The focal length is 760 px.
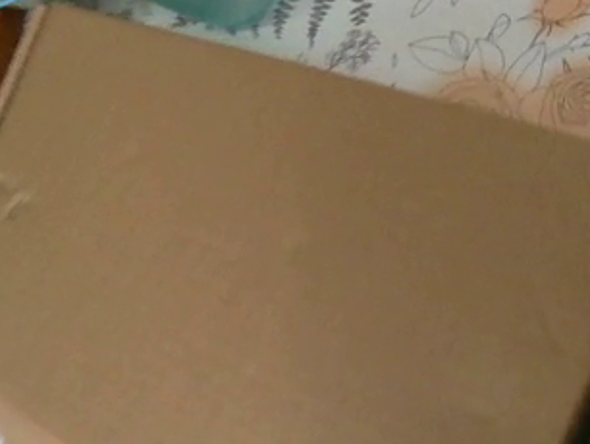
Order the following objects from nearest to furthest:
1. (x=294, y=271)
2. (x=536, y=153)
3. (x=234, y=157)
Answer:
(x=536, y=153) < (x=294, y=271) < (x=234, y=157)

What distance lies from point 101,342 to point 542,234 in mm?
158

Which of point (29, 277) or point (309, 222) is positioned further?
point (29, 277)

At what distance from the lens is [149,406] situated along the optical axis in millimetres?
253

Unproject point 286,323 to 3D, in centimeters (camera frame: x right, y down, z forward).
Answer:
(-0.3, 3.2, 23.3)

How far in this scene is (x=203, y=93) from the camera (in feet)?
0.900

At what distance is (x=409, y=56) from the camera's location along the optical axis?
0.299 metres

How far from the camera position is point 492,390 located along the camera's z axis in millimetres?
196

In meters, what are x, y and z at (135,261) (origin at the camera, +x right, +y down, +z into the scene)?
(-0.057, 0.014, 0.271)

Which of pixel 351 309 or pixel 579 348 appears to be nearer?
pixel 579 348

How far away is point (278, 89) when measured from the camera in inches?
10.15

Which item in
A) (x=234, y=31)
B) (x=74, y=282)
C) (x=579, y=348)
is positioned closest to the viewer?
(x=579, y=348)

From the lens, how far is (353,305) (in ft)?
0.731

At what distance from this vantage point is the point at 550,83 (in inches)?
10.49

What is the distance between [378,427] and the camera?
8.23 inches

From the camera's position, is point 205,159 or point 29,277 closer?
point 205,159

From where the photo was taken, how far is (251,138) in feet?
0.848

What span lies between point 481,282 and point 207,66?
0.432 ft

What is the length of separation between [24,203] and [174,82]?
84mm

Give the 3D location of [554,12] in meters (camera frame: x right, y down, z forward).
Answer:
(0.093, -0.075, 0.272)

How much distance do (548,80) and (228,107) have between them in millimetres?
113

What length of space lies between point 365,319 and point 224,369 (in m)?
0.052

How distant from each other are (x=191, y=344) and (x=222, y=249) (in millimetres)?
33
